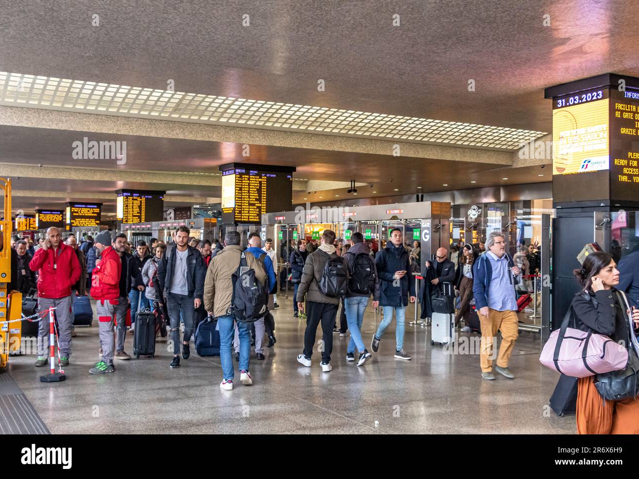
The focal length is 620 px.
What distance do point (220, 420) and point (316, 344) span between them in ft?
16.6

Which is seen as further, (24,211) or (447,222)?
(24,211)

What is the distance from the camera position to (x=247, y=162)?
786 inches

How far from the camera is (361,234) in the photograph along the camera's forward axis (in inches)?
376

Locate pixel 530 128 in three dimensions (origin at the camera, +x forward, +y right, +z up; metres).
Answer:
(15.06, 5.09, 2.68)

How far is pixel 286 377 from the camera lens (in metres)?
7.91

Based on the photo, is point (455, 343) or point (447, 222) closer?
point (455, 343)

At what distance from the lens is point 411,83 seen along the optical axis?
415 inches

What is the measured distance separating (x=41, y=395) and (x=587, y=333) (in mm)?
5606

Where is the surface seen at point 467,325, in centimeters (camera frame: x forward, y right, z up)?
(1218, 289, -169)

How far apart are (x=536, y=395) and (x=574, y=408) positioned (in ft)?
3.43

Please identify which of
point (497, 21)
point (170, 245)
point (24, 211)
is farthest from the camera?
point (24, 211)

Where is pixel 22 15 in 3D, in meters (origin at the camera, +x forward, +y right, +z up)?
(7.37, -3.49, 2.64)

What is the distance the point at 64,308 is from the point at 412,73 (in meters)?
6.23

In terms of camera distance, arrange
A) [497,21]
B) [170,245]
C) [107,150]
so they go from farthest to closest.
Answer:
[107,150]
[170,245]
[497,21]

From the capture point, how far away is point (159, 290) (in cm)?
933

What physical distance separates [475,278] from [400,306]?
1.69 m

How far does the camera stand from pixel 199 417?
5961mm

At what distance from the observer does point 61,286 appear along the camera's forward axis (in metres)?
8.29

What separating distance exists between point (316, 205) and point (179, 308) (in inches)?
1297

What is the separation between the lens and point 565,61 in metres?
9.03

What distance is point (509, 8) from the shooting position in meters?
6.96

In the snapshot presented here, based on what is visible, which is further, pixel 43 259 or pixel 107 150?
pixel 107 150
